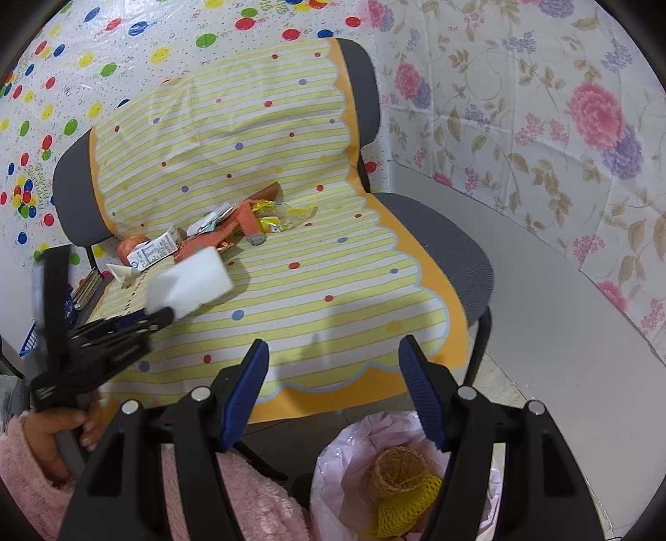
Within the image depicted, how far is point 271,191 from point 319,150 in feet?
0.40

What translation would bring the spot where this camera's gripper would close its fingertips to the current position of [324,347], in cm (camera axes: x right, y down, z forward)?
(-0.8, 2.3, 9.7)

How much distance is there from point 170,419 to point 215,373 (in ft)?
0.57

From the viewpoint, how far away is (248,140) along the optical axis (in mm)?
408

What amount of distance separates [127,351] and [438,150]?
0.71 metres

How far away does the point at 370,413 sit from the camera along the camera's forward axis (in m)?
0.60

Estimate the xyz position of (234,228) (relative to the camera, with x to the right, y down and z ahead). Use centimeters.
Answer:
(-15.1, -8.1, 37.1)

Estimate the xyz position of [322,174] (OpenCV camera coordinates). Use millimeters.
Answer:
(-20, -215, 489)

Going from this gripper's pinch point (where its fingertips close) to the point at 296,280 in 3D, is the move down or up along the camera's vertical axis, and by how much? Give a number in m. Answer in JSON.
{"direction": "up", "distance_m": 0.037}

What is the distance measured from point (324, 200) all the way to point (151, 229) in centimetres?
38.6

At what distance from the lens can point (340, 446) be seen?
1.016 feet

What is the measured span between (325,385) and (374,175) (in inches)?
29.40

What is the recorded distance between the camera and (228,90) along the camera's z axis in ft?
1.16

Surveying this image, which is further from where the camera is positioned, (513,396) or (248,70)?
(513,396)

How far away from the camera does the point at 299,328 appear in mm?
246

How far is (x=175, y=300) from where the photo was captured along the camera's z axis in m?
0.23

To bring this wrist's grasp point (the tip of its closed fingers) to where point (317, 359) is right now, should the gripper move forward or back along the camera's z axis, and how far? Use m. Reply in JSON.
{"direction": "forward", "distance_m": 0.091}

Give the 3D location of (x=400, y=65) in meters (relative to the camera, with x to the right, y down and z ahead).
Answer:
(0.187, -0.589, 0.496)

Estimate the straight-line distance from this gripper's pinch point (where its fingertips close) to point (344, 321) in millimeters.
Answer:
116

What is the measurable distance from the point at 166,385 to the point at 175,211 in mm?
365

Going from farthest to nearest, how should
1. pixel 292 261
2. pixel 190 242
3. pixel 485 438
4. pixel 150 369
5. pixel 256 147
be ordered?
pixel 256 147 → pixel 190 242 → pixel 292 261 → pixel 150 369 → pixel 485 438

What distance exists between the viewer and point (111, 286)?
15.43 inches

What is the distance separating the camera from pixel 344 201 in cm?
46.8

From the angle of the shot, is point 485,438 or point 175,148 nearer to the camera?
point 485,438

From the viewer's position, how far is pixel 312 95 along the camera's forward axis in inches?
15.12

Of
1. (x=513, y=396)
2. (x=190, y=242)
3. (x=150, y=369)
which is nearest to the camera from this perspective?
(x=150, y=369)
